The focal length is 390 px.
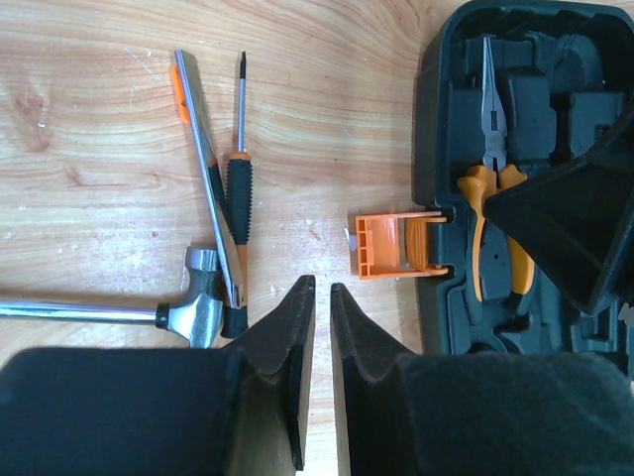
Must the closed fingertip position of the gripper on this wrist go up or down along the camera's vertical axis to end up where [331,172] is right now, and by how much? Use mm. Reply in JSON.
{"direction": "up", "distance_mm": 57}

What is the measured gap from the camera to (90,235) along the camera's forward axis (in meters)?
0.18

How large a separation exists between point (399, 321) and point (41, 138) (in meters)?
0.21

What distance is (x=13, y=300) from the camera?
0.564 feet

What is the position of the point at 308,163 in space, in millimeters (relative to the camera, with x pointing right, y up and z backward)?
(-8, 43, -211)

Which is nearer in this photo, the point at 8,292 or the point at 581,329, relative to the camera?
the point at 8,292

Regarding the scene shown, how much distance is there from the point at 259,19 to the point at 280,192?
8.9 cm

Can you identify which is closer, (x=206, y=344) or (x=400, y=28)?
(x=206, y=344)

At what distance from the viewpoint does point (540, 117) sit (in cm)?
21.9

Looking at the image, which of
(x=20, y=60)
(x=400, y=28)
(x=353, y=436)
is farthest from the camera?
(x=400, y=28)

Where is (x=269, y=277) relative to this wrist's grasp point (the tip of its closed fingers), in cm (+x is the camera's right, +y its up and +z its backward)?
(-2.8, -0.1, -6.2)

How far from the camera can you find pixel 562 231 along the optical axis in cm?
16.6

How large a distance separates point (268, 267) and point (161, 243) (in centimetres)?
5.6

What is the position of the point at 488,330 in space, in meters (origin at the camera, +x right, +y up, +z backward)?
(0.102, -0.055, -0.238)

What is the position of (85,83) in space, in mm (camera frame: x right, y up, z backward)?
(-110, 73, -177)

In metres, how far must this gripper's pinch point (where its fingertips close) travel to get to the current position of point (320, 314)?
0.08

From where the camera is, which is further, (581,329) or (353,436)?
(581,329)

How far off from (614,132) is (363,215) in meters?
0.12

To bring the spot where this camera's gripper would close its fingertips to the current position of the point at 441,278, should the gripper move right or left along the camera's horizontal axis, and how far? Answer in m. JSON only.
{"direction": "right", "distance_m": 0.067}

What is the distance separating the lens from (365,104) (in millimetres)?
218

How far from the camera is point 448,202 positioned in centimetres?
20.4

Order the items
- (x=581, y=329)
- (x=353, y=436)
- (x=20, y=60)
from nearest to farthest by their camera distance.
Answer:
(x=353, y=436) → (x=20, y=60) → (x=581, y=329)

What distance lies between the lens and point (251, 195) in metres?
0.20

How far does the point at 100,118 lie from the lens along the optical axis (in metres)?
0.18

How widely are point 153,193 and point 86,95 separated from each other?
5.3cm

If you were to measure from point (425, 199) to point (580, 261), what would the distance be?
80 millimetres

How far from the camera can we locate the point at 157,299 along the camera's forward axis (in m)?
0.20
